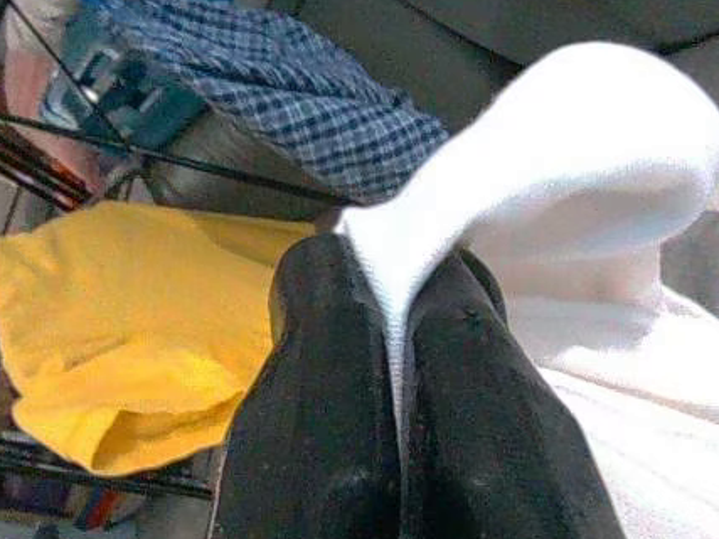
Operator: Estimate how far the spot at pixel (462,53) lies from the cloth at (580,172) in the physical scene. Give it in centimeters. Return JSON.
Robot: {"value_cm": 88.7}
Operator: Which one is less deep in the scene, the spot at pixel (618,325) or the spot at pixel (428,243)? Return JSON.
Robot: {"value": "spot at pixel (428,243)"}
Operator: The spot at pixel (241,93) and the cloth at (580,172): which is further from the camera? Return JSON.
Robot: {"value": "spot at pixel (241,93)"}
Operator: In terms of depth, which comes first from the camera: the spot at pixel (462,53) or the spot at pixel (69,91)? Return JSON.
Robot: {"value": "spot at pixel (462,53)"}
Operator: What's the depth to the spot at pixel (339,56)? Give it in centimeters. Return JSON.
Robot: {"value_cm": 65.6}
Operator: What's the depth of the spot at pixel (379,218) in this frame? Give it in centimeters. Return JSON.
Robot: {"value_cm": 8.3}
